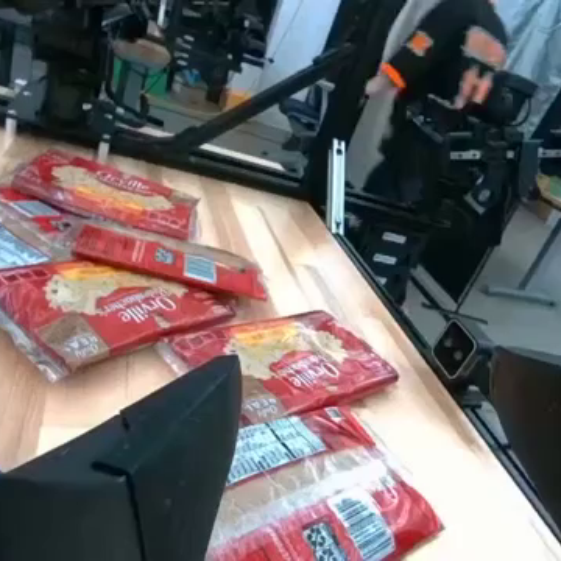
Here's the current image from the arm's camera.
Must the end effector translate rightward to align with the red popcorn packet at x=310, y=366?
No.
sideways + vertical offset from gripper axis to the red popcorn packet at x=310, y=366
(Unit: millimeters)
16 mm left, 137 mm down.
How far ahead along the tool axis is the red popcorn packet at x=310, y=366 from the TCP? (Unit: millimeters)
248 mm.
